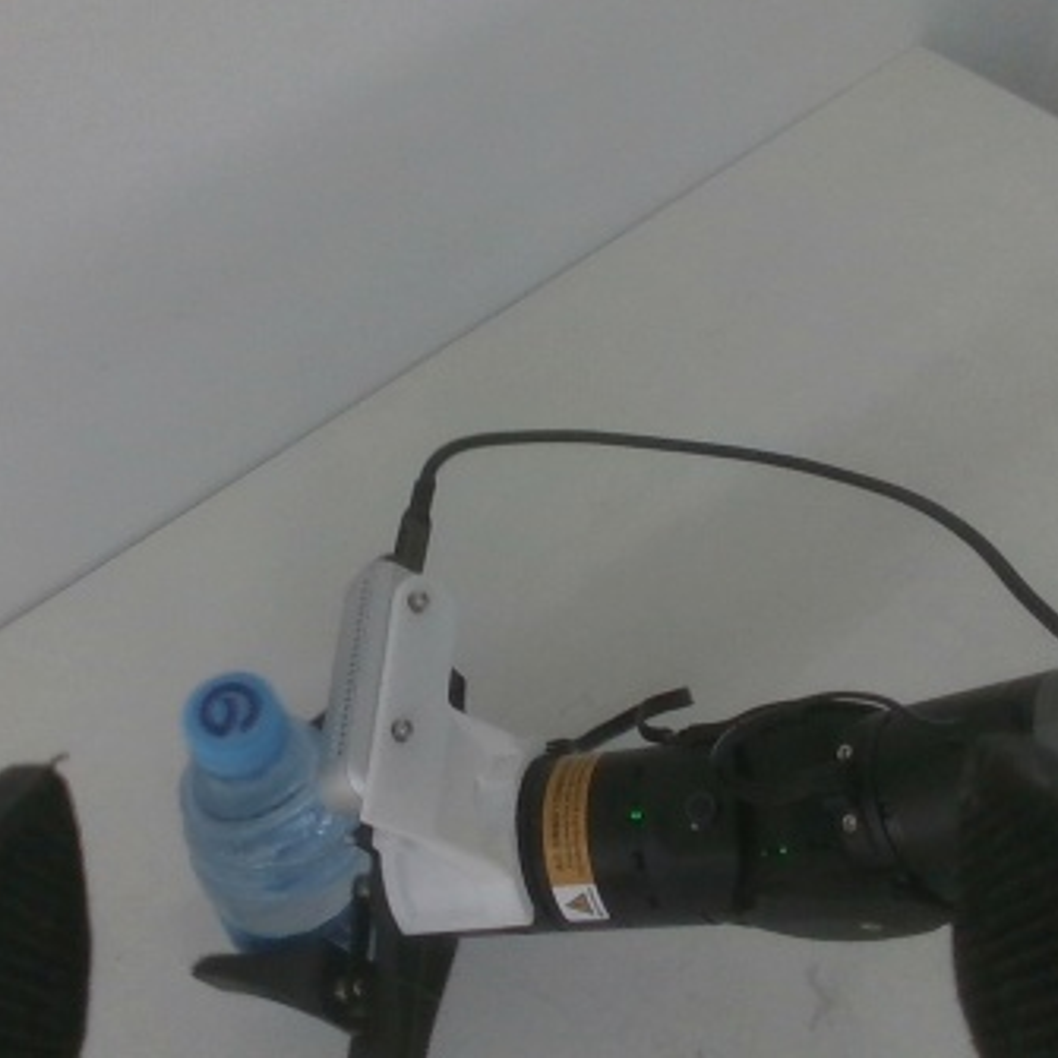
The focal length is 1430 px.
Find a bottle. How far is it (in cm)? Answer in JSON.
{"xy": [254, 806], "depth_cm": 43.9}
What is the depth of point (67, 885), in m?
0.113
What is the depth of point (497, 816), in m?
0.454
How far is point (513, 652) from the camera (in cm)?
66.0
